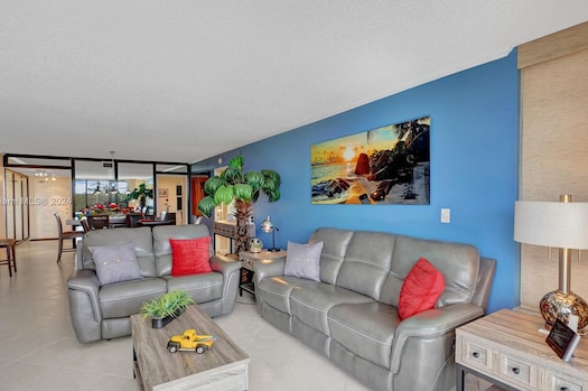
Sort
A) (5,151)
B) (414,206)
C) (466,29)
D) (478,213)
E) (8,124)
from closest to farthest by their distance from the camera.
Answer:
(466,29) → (478,213) → (414,206) → (8,124) → (5,151)

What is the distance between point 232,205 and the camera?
648 centimetres

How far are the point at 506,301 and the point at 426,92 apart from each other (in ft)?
6.05

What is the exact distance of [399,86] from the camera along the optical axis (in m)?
2.96

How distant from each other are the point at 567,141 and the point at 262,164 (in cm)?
408

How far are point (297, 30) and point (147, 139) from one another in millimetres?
4316

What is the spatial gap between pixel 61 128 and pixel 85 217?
2570 millimetres

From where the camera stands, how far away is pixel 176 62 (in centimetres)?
236

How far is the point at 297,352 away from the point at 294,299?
44 centimetres

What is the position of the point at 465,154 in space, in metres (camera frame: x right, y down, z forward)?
(1.40, -0.34, 2.56)

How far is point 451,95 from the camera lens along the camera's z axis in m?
2.66

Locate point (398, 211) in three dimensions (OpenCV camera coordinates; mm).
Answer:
(1031, 159, 3081)

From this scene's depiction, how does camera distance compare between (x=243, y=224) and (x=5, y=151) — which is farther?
(x=5, y=151)

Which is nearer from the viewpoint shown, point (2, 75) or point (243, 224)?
point (2, 75)

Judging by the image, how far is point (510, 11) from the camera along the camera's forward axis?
1785 mm

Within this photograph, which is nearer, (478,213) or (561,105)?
(561,105)

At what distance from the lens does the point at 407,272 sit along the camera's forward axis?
101 inches

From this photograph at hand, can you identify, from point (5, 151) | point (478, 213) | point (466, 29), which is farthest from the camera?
point (5, 151)

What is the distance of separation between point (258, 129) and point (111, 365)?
3418mm

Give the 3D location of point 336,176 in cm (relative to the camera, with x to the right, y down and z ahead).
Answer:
(51, -23, 376)

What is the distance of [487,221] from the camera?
2404 millimetres

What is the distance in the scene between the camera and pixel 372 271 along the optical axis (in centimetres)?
280

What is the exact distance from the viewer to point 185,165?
9146 millimetres
